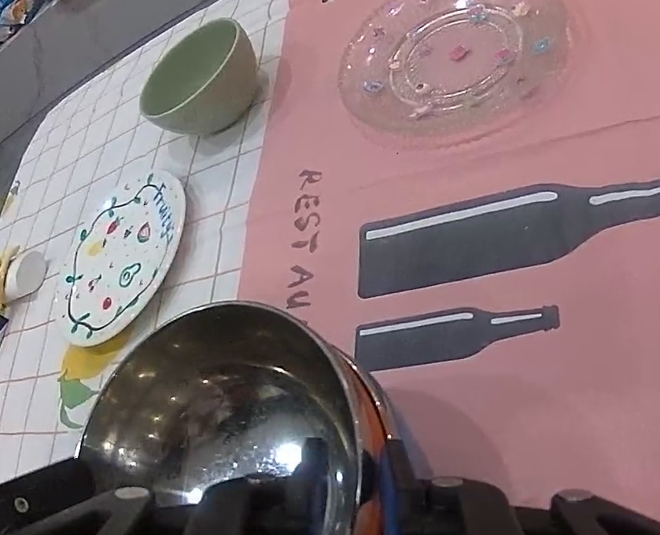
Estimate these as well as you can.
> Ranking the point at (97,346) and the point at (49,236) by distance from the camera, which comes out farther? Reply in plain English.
Probably the point at (49,236).
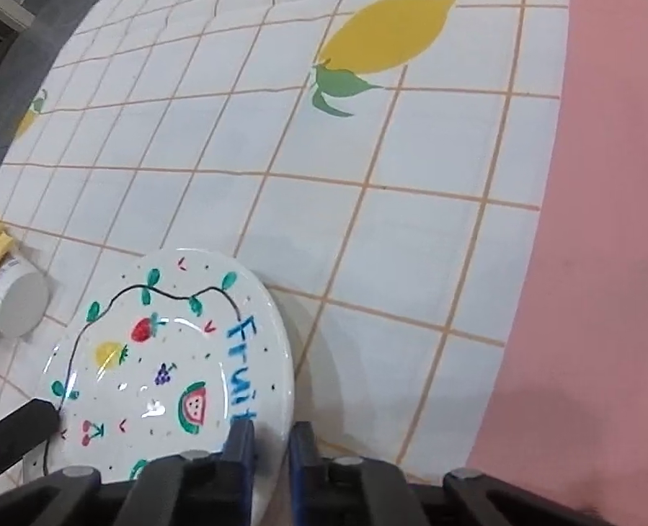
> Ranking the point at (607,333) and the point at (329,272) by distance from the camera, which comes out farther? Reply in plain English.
Probably the point at (329,272).
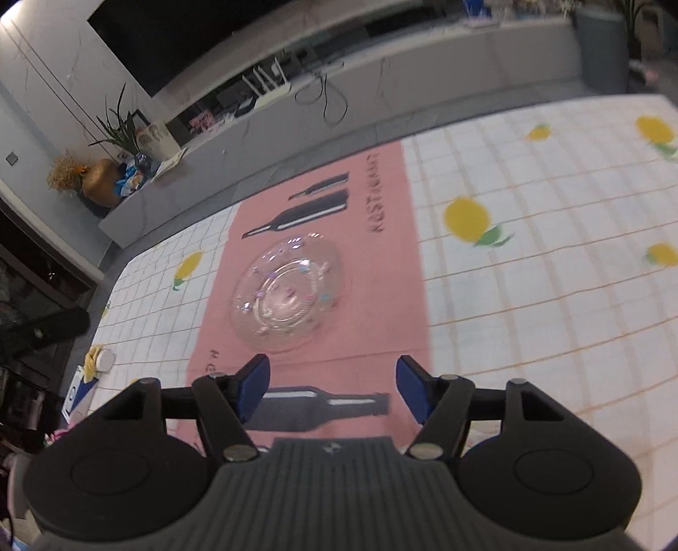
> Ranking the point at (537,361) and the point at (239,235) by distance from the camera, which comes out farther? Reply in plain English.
Probably the point at (239,235).
